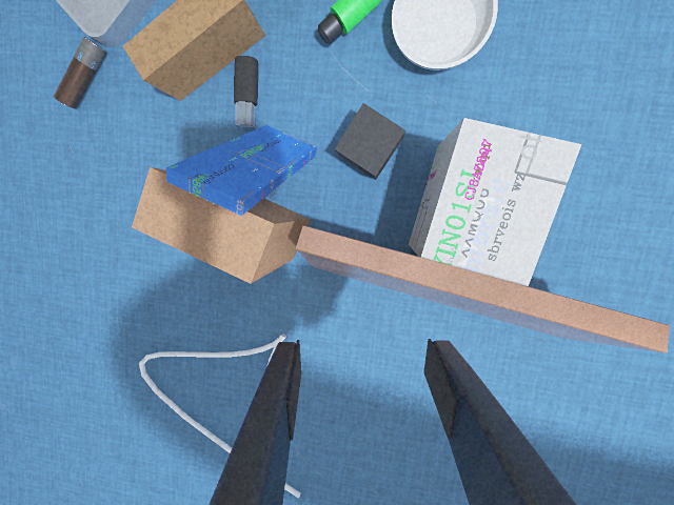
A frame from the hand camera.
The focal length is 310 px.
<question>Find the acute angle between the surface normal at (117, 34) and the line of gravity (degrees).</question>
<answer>90</answer>
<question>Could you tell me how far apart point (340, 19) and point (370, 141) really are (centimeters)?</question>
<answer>8.0</answer>
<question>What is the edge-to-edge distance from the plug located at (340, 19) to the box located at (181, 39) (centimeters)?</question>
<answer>3.9</answer>
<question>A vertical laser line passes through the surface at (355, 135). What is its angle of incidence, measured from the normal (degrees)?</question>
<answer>0</answer>
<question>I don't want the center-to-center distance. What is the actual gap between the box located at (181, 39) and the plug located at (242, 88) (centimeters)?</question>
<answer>0.4</answer>
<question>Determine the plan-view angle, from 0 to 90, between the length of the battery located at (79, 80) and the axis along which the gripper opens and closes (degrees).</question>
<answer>51</answer>
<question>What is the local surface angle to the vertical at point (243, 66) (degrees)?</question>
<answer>88</answer>
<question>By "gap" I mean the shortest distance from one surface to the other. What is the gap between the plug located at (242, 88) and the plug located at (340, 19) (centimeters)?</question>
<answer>4.5</answer>
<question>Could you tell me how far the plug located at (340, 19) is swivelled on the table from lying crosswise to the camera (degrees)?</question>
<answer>38</answer>
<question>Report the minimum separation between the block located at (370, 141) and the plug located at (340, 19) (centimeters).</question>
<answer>4.9</answer>
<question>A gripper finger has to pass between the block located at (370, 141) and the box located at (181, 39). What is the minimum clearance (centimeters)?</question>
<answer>8.9</answer>
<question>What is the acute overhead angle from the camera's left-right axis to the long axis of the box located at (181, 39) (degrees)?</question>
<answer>31</answer>
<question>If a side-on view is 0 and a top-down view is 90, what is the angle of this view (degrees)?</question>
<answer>79</answer>
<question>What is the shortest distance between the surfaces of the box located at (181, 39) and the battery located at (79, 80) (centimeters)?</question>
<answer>4.5</answer>
